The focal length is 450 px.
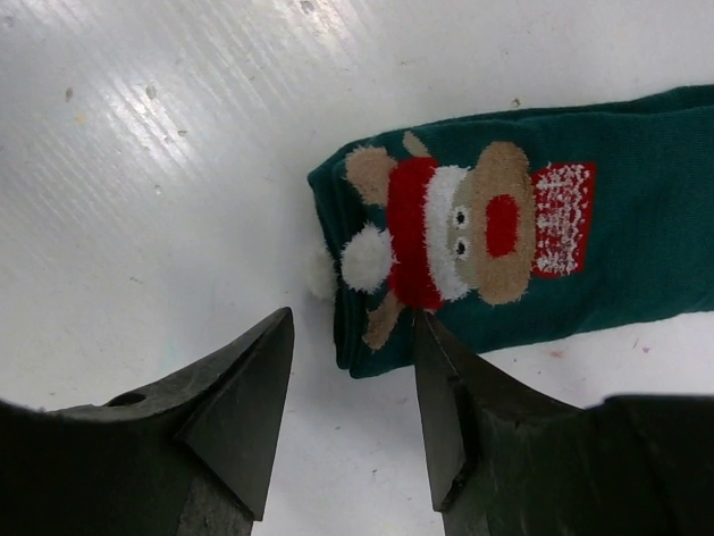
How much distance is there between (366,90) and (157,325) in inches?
4.45

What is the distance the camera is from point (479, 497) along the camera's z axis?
61mm

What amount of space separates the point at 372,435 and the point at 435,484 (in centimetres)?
9.6

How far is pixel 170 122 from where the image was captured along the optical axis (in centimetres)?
14.4

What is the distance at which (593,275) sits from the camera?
168 mm

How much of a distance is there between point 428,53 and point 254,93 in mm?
58

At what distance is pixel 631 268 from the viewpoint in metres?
0.167

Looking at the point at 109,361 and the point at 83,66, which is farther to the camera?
the point at 109,361

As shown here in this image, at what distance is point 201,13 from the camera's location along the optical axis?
13.5cm

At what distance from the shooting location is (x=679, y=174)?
15.7 centimetres

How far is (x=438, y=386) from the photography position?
0.096m

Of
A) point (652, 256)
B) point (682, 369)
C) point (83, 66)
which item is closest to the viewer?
point (83, 66)

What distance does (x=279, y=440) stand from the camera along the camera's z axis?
190 mm

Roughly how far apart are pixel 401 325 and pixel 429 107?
7.7 cm

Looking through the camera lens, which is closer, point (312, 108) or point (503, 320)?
point (312, 108)

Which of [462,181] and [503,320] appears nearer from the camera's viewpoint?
[462,181]

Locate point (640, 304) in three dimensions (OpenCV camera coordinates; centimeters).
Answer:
(11.3, 1.5, 17.4)

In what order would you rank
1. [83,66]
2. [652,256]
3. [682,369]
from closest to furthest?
1. [83,66]
2. [652,256]
3. [682,369]

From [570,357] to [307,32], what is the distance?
164mm

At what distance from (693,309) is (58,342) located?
0.822 feet

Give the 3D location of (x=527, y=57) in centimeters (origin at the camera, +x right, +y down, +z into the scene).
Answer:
(5.7, -7.1, 14.7)

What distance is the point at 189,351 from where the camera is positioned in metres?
0.172

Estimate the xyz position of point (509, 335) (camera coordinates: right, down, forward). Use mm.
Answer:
(60, 27, 173)
